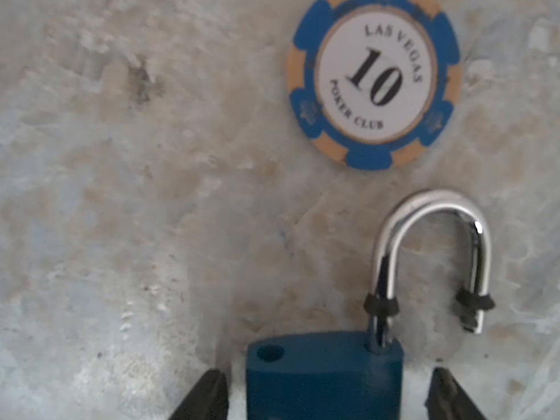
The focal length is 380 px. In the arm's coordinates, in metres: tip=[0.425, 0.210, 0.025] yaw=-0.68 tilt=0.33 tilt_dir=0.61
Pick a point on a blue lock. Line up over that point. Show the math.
Blue lock: pixel (323, 409)
Spot straight below the gripper: (312, 393)
Error right in the picture ≈ 0.002 m
Error up in the picture ≈ 0.002 m
Picture right, in the arm's axes = (cos(yaw), sin(yaw)) = (cos(-0.68), sin(-0.68)) = (0.778, -0.629)
Picture up, in the arm's axes = (-sin(yaw), cos(yaw)) = (0.629, 0.778)
Move = error right · picture right + error up · picture up = 0.002 · (0.778, -0.629) + 0.002 · (0.629, 0.778) = (0.003, 0.000) m
Goal = tip + move = (0.425, 0.210) + (0.003, 0.000) = (0.428, 0.210) m
Distance to move = √(0.003² + 0.000²) = 0.003 m
Lined up before moving (within 0.02 m)? 0.003 < 0.02, so yes
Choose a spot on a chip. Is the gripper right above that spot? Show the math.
Chip: pixel (375, 72)
Spot straight below the gripper: (312, 393)
Error right in the picture ≈ 0.015 m
Error up in the picture ≈ 0.072 m
Picture right, in the arm's axes = (cos(yaw), sin(yaw)) = (cos(-0.68), sin(-0.68)) = (0.778, -0.629)
Picture up, in the arm's axes = (-sin(yaw), cos(yaw)) = (0.629, 0.778)
Move = error right · picture right + error up · picture up = 0.015 · (0.778, -0.629) + 0.072 · (0.629, 0.778) = (0.057, 0.047) m
Goal = tip + move = (0.425, 0.210) + (0.057, 0.047) = (0.482, 0.257) m
Distance to move = √(0.057² + 0.047²) = 0.074 m
Lined up (within 0.02 m)? 0.074 ≥ 0.02, so no
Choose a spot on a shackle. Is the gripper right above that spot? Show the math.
Shackle: pixel (432, 208)
Spot straight below the gripper: (312, 393)
Error right in the picture ≈ 0.031 m
Error up in the picture ≈ 0.042 m
Picture right, in the arm's axes = (cos(yaw), sin(yaw)) = (cos(-0.68), sin(-0.68)) = (0.778, -0.629)
Picture up, in the arm's axes = (-sin(yaw), cos(yaw)) = (0.629, 0.778)
Move = error right · picture right + error up · picture up = 0.031 · (0.778, -0.629) + 0.042 · (0.629, 0.778) = (0.051, 0.013) m
Goal = tip + move = (0.425, 0.210) + (0.051, 0.013) = (0.476, 0.223) m
Distance to move = √(0.051² + 0.013²) = 0.053 m
Lined up (within 0.02 m)? 0.053 ≥ 0.02, so no
